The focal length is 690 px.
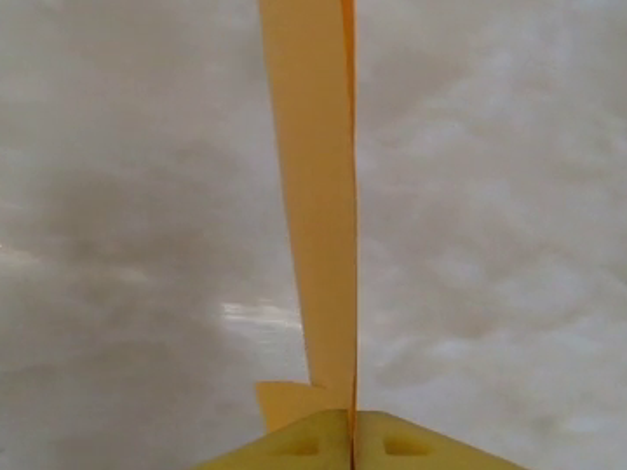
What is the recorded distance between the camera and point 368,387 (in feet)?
0.817

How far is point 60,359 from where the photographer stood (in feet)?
0.715

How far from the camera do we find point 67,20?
218 mm

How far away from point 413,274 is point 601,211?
0.091 metres

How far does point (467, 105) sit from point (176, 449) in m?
0.163

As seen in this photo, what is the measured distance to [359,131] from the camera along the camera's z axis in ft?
0.818

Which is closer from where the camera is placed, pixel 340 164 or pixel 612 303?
pixel 340 164

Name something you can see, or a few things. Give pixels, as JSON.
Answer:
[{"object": "orange-yellow paper plane", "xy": [316, 94]}]

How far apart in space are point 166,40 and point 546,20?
155 mm

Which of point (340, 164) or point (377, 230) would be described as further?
point (377, 230)

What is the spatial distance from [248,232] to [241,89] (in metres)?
0.049

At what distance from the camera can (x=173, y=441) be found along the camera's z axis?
22.8 cm

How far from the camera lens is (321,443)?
8.2 cm

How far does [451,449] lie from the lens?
0.079m

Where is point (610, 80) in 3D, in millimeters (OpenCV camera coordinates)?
(128, -66, 285)

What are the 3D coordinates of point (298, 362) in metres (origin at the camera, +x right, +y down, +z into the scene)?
(-0.005, 0.044, 0.241)

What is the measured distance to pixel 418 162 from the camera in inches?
10.08

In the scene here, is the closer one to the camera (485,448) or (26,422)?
(26,422)
